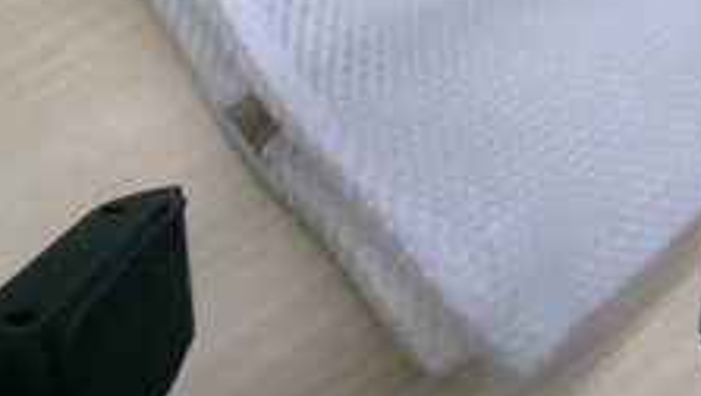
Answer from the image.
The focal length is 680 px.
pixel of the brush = not visible
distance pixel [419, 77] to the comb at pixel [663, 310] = not in view
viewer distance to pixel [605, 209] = 16.4cm
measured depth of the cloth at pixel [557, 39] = 18.5cm
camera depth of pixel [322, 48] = 16.9cm
